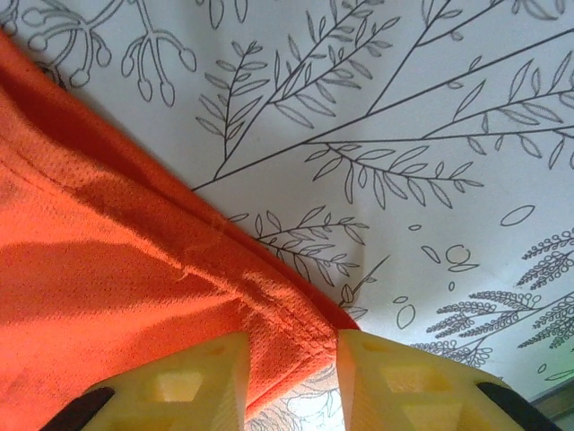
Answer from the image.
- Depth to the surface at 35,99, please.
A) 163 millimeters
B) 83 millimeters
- B)
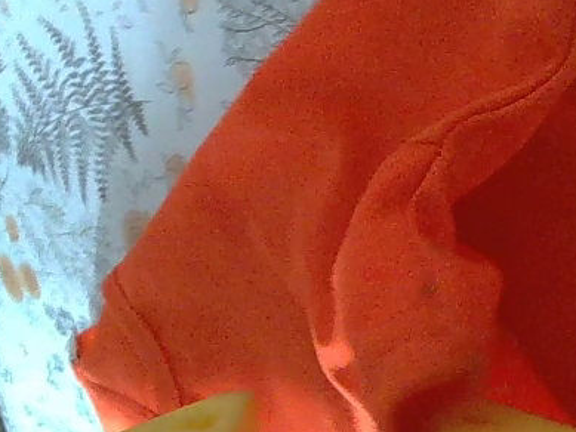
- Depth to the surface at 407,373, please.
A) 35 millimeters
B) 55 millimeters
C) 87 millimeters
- C)
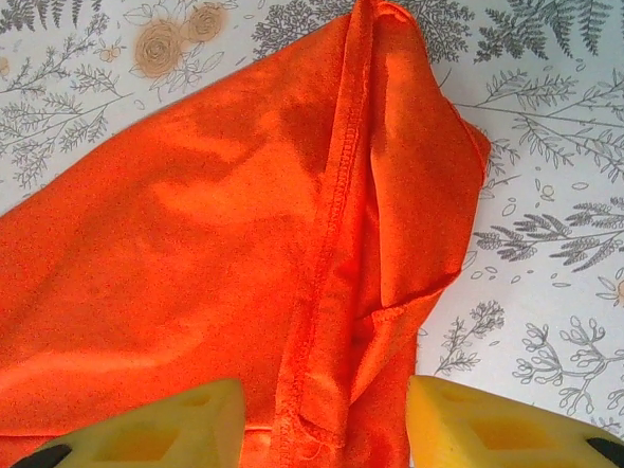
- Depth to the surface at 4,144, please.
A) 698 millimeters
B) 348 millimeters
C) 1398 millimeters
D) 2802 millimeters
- B)
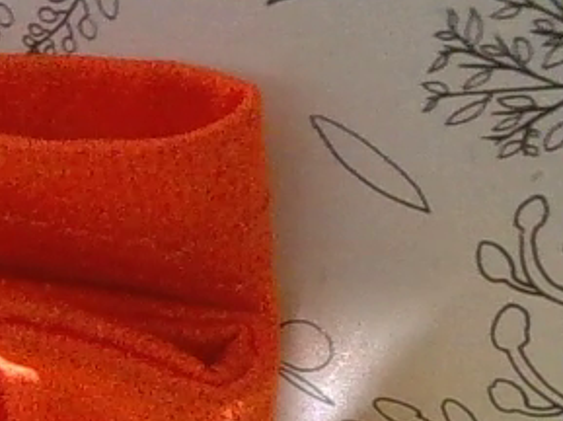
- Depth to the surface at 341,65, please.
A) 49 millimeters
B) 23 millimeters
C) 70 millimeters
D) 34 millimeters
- C)
